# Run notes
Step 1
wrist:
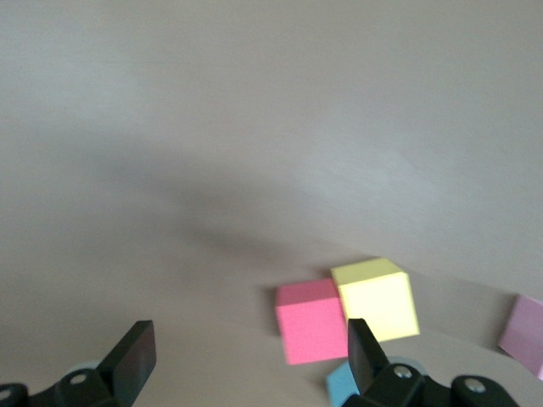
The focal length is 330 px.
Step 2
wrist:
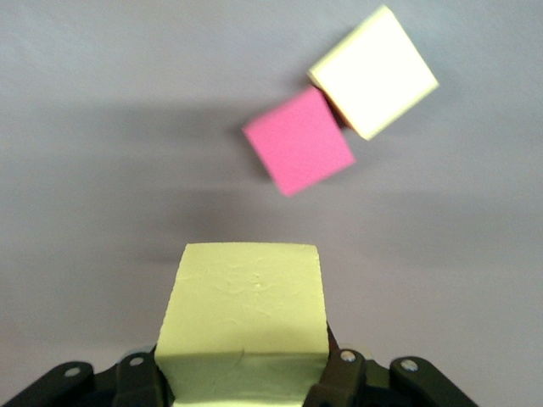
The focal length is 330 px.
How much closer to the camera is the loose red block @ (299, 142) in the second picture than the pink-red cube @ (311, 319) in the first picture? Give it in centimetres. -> 7.1
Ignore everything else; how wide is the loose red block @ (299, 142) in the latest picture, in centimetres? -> 6.1
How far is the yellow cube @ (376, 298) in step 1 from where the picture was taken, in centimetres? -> 30.4
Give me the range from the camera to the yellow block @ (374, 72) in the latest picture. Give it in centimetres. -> 21.9
